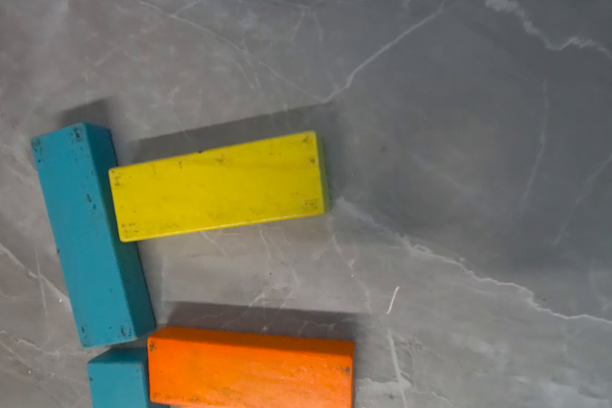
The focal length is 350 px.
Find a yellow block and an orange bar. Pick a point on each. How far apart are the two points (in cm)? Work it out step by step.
Yellow block: at (252, 182), depth ≈ 13.5 cm
Orange bar: at (214, 370), depth ≈ 14.9 cm
Difference across the image ≈ 7.5 cm
Depth difference = 14.9 - 13.5 = 1.4 cm
Distance = sqrt(difference across the image^2 + depth difference^2) = sqrt(7.5^2 + 1.4^2) = 7.6 cm
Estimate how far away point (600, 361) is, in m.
0.133
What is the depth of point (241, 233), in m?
0.154
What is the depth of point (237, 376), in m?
0.148
